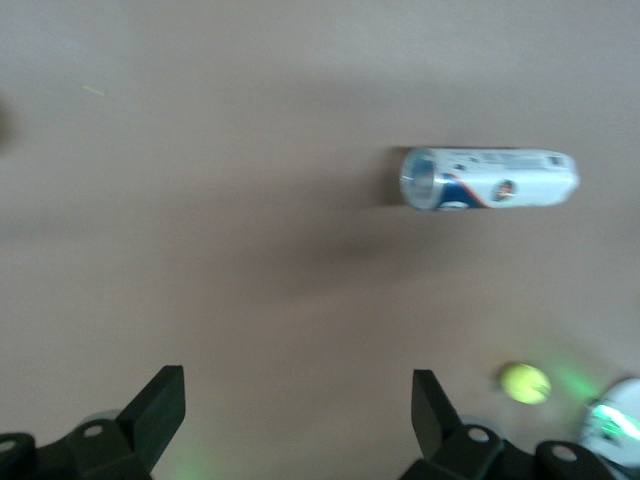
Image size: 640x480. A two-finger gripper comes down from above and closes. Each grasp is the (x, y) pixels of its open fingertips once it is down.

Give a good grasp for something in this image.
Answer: [[485, 210], [499, 141]]

